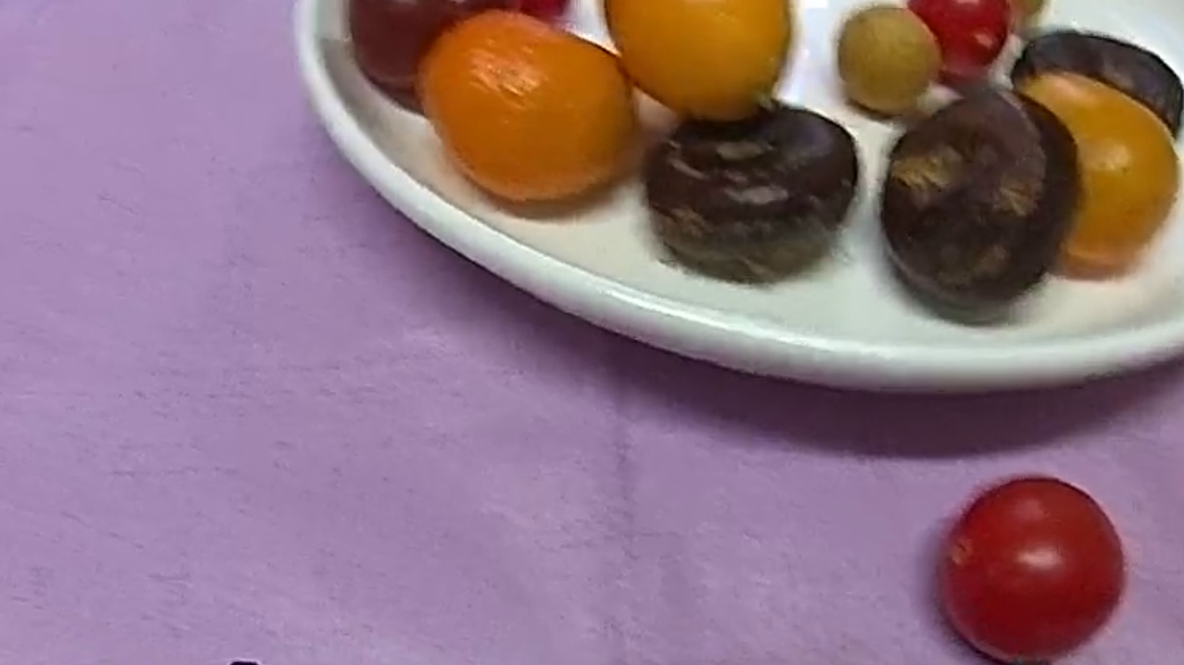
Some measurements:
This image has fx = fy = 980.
How far should the jaws open to grab the orange round fruit at <534, 107> (metres)? No need to be exact. Return JSON.

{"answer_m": 0.04}

distance from the dark red tomato at <1035, 565> to the orange round fruit at <534, 107> (metres)? No need to be exact. Return JSON.

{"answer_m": 0.12}

Which has the larger depth value, the orange round fruit at <534, 107> or the dark red tomato at <1035, 565>? Return JSON.

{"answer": "orange round fruit"}

